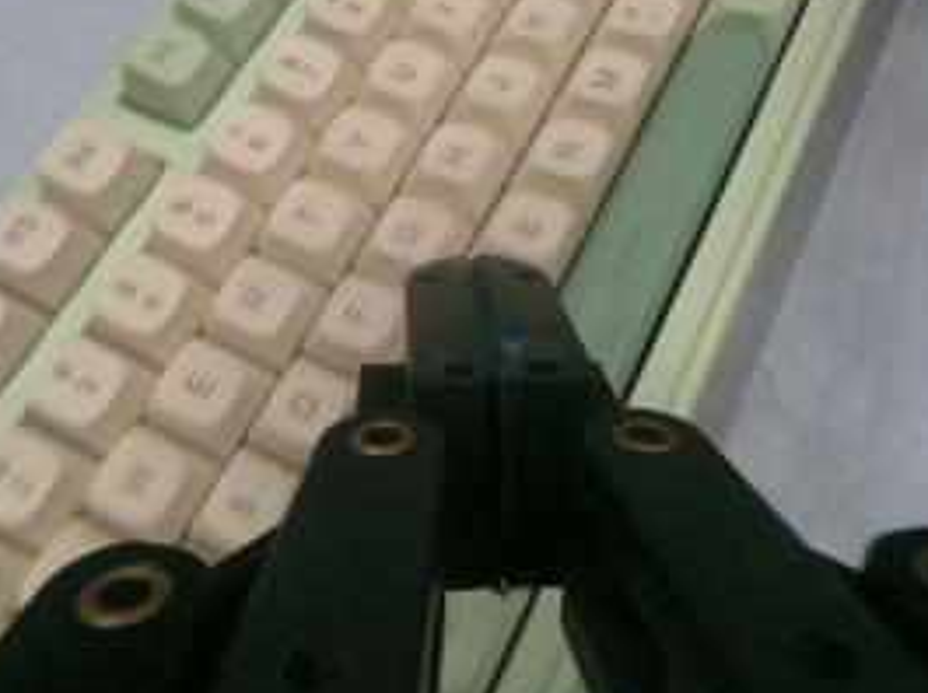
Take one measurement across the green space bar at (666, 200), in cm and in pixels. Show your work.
Physical size ~ 1.7 cm
Endpoints: (619, 178), (704, 218)
Apparent size = sqrt((704 - 619)**2 + (218 - 178)**2) = 94 px
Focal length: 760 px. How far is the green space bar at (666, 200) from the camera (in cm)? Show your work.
Distance = focal length * physical size / apparent size = 760 * 1.7 / 94 = 13.7 cm
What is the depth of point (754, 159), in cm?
14.8
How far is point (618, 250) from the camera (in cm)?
13.5
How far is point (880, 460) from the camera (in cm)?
14.3
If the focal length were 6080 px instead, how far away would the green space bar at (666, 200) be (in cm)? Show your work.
Distance = focal length * physical size / apparent size = 6080 * 1.7 / 94 = 110.0 cm
